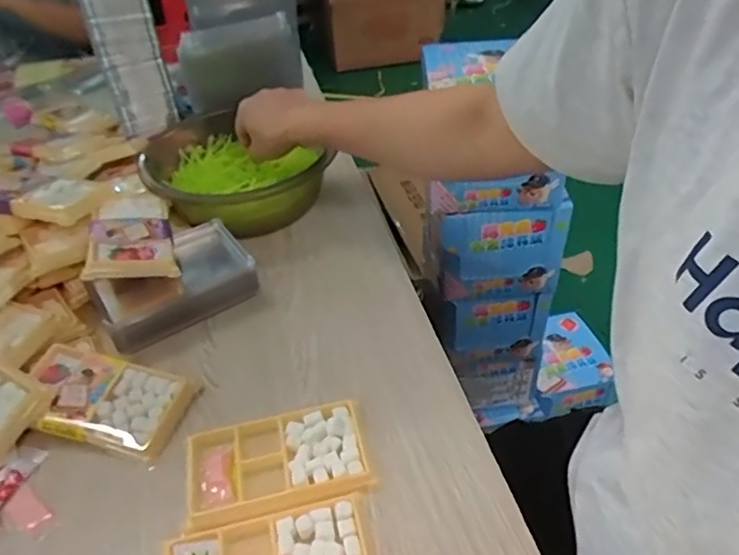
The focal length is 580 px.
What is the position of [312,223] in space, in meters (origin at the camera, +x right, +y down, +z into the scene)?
(-0.067, -0.063, 0.673)

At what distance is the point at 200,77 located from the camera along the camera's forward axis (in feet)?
2.413

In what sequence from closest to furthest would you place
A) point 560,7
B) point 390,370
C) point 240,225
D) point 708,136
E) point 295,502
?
point 708,136 → point 560,7 → point 295,502 → point 390,370 → point 240,225

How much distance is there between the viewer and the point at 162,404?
46.0cm

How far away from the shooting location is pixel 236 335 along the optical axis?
0.537 m

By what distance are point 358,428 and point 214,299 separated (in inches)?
7.85

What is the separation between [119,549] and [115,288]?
9.52 inches

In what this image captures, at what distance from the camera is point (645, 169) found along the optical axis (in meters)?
0.278

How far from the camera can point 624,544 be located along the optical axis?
1.099ft

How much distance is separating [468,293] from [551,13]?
41.6cm

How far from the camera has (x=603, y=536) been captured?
0.352 m

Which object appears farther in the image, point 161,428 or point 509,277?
point 509,277

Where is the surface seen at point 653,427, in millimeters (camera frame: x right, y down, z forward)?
(121, 64, 246)

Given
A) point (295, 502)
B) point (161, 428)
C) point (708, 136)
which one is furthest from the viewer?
point (161, 428)

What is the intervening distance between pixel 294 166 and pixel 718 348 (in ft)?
1.907

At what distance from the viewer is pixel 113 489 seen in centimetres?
42.7

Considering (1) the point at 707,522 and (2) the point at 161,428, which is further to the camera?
(2) the point at 161,428

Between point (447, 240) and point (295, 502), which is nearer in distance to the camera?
point (295, 502)

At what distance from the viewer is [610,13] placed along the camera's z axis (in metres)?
0.280

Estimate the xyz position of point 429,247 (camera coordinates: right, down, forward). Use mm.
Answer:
(92, -46, 884)

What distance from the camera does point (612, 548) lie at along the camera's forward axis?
34.2cm

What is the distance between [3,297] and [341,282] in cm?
31.1

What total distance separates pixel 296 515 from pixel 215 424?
0.114 meters
